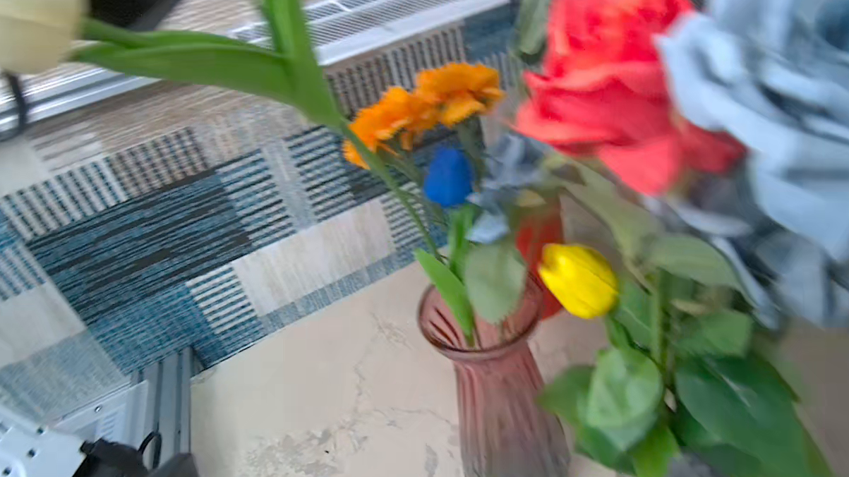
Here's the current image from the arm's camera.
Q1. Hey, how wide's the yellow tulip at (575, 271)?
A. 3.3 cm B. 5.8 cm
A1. A. 3.3 cm

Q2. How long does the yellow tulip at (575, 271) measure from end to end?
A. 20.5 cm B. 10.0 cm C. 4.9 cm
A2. C. 4.9 cm

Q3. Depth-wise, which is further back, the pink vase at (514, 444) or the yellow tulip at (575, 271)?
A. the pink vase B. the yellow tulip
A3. A. the pink vase

